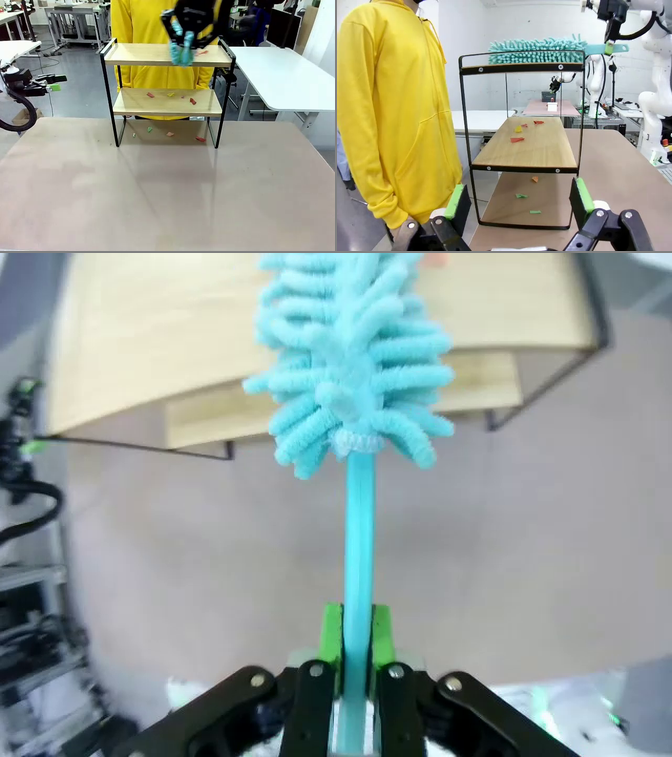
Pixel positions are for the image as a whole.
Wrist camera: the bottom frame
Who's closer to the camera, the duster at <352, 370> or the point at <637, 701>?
The duster at <352, 370>.
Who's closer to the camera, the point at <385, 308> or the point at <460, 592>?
The point at <385, 308>.
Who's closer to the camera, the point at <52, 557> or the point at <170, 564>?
The point at <170, 564>.
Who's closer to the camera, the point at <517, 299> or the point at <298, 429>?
The point at <298, 429>.
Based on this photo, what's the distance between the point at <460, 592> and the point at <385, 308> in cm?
Around 47.8 centimetres.
